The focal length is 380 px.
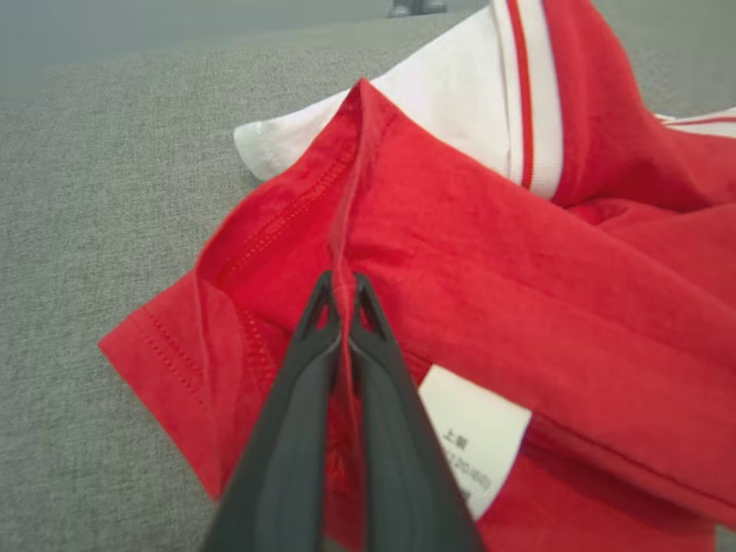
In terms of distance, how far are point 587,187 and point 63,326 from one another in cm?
20.0

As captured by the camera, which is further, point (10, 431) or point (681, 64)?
point (681, 64)

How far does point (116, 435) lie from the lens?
10.4 centimetres

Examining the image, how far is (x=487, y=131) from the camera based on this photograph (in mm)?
141

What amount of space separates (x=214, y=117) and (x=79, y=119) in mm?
70

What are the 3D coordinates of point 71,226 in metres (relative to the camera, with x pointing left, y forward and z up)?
(0.119, 0.136, 0.020)

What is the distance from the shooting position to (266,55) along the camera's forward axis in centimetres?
20.4

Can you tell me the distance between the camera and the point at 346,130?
13.6 centimetres

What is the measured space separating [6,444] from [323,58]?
21.9 centimetres

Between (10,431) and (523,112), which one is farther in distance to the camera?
(523,112)

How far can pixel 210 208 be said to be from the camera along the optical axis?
145 mm

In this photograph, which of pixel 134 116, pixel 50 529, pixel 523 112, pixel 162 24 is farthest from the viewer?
pixel 162 24

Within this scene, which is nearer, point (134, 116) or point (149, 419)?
point (149, 419)

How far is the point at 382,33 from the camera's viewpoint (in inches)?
8.66

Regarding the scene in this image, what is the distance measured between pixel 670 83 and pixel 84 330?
30.4 cm

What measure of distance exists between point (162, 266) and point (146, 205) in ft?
0.10

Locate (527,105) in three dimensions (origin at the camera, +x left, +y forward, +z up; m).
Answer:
(-0.058, 0.139, 0.063)

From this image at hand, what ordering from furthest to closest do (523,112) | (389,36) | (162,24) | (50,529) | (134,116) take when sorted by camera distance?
(162,24), (389,36), (134,116), (523,112), (50,529)

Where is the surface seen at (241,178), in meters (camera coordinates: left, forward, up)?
(0.054, 0.153, 0.042)

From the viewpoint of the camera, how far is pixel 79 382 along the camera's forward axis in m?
0.11

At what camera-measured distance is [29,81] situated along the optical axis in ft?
0.59

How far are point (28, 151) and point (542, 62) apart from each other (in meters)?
0.23

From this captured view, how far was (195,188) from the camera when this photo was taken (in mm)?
149
